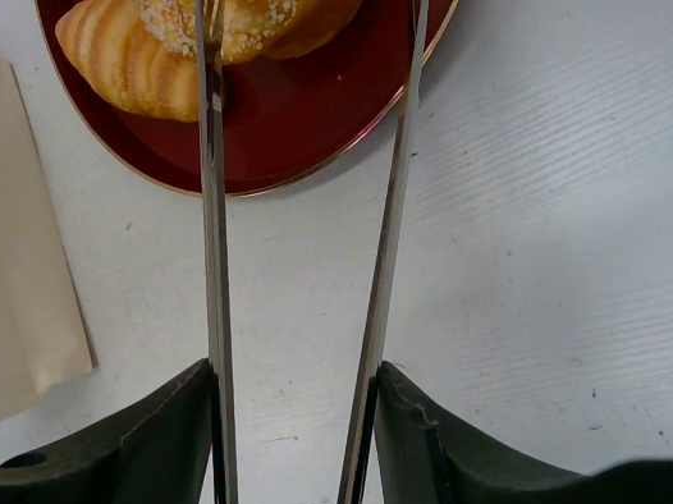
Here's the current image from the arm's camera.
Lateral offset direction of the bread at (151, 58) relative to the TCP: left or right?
Left
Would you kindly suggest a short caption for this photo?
Gripper reaching over pastries on a red plate
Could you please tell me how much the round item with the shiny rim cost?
I'm sorry, but the photo can't tell me its price.
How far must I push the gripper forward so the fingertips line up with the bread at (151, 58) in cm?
21.6 cm
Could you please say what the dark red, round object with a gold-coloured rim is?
A plate or shallow dish
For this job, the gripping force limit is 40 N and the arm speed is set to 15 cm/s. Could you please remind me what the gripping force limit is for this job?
The gripping force limit for this job is 40 N.
